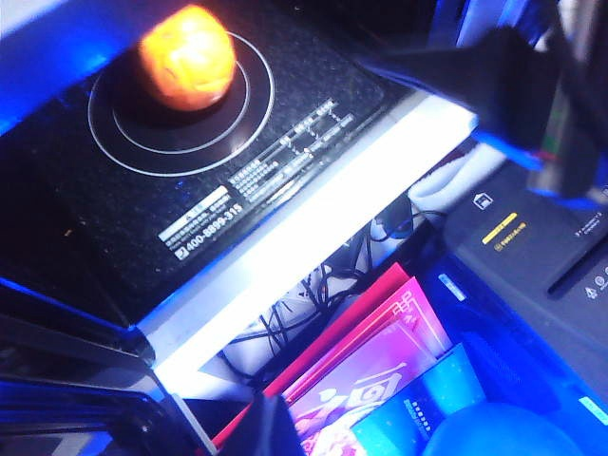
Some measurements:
1. Depth of pixel (586,140) from the viewer?
approximately 11cm
2. Looking at this photo, what's the depth of pixel (172,73)?
approximately 32cm
3. How far does the camera sit from pixel (533,391)?
approximately 64cm
4. Between pixel (250,224) and pixel (522,125), which is nearer the lens?
pixel (522,125)
